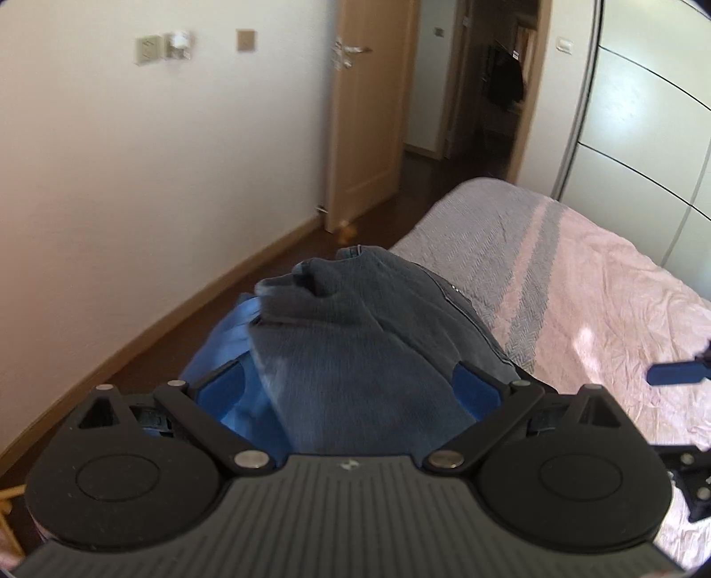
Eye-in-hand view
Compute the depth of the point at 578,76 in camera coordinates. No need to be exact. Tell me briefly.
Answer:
Somewhere near 1.3m.
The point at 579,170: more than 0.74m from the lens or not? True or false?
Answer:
true
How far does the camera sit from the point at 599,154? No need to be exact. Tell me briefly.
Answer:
Approximately 1.6m.
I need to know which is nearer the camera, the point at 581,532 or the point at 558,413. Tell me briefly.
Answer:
I'd say the point at 581,532.
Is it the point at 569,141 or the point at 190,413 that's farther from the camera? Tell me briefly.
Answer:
The point at 569,141 lies farther out.
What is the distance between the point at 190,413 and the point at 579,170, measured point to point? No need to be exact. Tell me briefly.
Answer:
Close to 2.4m.
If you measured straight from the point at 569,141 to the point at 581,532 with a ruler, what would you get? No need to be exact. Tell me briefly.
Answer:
2.3m
